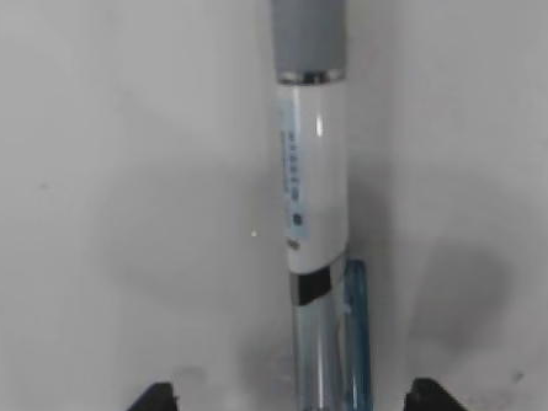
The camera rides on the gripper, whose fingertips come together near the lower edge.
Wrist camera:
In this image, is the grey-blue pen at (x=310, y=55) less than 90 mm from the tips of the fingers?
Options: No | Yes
Yes
